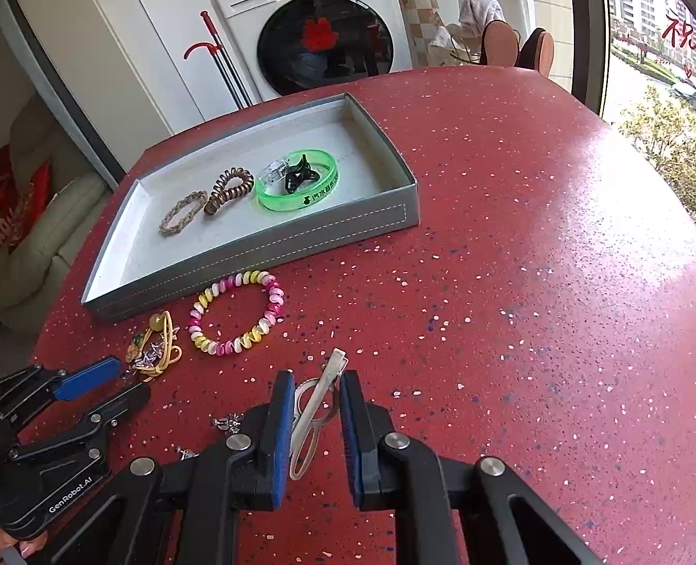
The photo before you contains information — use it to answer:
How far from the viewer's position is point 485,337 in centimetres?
16.3

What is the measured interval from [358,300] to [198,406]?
0.121 m

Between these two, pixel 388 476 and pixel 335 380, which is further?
pixel 335 380

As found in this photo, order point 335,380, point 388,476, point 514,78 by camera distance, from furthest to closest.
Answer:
point 514,78, point 335,380, point 388,476

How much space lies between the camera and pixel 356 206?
0.643 ft

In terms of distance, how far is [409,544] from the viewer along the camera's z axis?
1.72 inches

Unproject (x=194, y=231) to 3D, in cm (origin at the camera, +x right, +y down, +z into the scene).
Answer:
(-14.2, -4.9, 27.0)

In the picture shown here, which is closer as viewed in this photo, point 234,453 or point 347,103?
point 234,453

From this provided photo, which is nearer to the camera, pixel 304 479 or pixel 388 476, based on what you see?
pixel 388 476

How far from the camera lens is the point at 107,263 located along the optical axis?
9.81 inches

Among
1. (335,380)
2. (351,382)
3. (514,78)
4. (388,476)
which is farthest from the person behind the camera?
(514,78)

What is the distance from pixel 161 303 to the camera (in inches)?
8.88

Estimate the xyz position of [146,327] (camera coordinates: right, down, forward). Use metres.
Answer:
(-0.163, 0.035, 0.219)

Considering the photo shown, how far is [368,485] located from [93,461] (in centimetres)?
14.8

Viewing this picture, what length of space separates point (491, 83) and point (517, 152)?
0.210 metres

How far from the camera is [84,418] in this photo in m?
0.122

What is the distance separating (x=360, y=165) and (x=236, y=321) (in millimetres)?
173

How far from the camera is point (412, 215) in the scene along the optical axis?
21.2 cm

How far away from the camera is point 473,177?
24.2 centimetres

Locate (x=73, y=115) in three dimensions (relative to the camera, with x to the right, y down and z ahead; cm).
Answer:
(-91.5, -61.2, 66.1)

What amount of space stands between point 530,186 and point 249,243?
227 mm

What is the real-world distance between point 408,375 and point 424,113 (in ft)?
0.997

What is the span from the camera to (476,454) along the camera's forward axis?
12.8 cm
